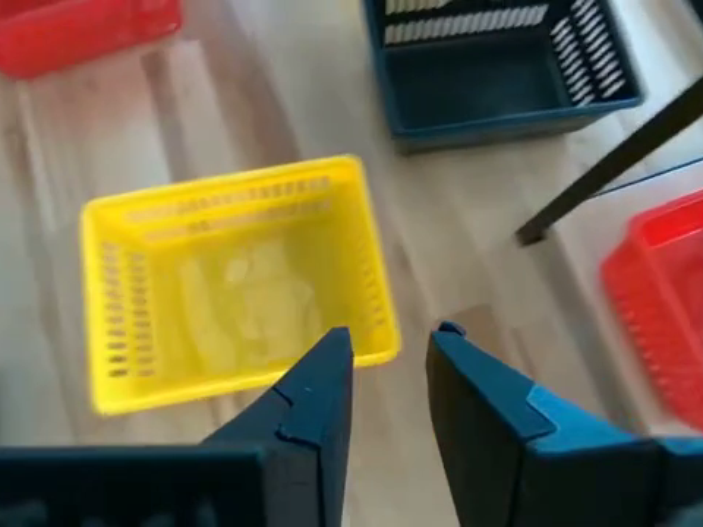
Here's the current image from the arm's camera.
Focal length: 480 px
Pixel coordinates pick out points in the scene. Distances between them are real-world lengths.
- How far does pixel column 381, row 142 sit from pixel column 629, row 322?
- 18.8 cm
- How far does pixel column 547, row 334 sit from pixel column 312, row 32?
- 26.9 cm
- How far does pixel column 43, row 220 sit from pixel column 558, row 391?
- 34.9 cm
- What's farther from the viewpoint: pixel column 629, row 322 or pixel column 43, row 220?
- pixel column 43, row 220
